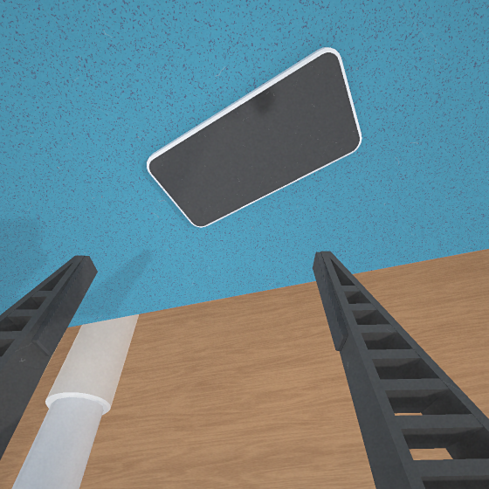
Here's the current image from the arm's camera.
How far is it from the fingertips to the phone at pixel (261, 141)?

11.6 centimetres

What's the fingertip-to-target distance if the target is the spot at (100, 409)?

43.3 centimetres

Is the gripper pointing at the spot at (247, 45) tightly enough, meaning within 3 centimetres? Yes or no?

No

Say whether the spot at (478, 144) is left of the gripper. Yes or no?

No

